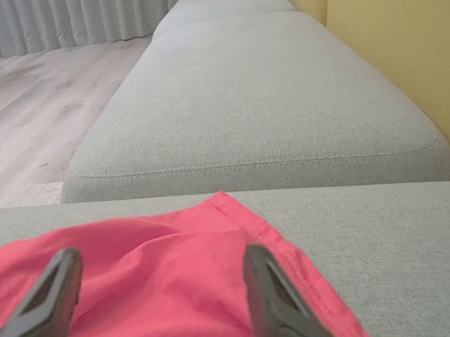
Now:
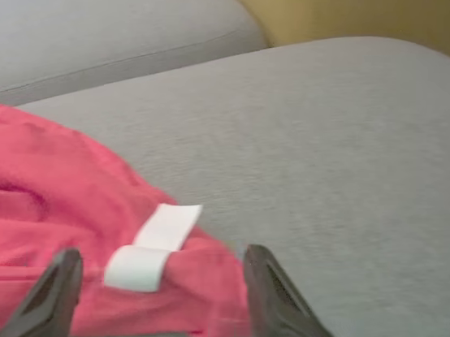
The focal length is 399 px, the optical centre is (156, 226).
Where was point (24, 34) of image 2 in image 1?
[197, 119]
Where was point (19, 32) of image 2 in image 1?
[192, 116]
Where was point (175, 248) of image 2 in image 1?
out of view
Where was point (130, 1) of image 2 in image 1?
[308, 101]
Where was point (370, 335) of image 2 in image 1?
out of view
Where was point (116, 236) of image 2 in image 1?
out of view
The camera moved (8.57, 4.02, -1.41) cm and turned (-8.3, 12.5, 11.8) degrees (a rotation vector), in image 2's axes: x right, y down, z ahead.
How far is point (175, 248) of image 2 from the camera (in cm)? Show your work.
Same point in image 1: out of view, so can't triangulate
Depth ≈ 18.7 cm
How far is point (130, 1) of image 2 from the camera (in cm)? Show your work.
Same point in image 1: (308, 101)
Lens distortion: small
With the camera's turn undone = (308, 101) rotated by (8.3, -12.5, -11.8) degrees = (187, 22)
Parallax in x = 187 - 130 = 57 px
Pixels from centre = 187 - 156 = 31 px
Depth = (focal length · move right - pixels from centre · move ahead) / parallax = (399 · 8.57 - 31 · (-1.41)) / 57 = (3419.43 - (-43.71)) / 57 = 3463.14 / 57 = 60.8 cm
